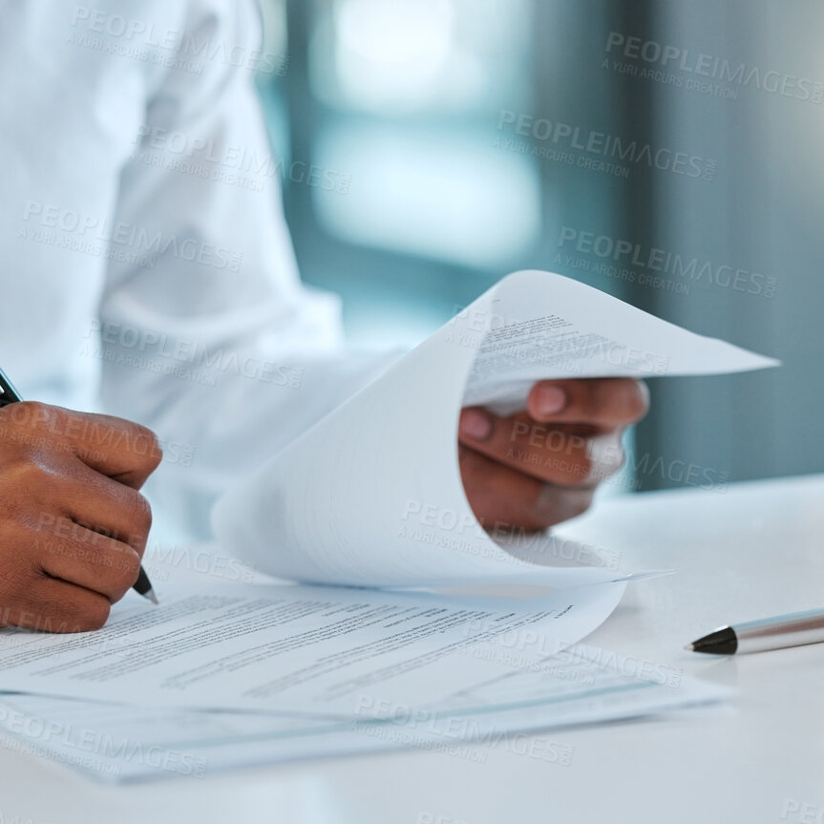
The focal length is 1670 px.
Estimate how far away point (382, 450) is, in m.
0.557
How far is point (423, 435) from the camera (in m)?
0.538
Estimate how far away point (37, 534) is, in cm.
57.8
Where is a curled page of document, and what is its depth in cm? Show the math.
Pixel: (410, 445)
Edge pixels: (252, 563), (659, 320)
Apparent size = sqrt((659 - 252)^2 + (563 - 320)^2) = 474 px
Real size: about 16.3 cm
Distance from the camera = focal length * real size / apparent size = 1670 * 16.3 / 474 = 57.4 cm
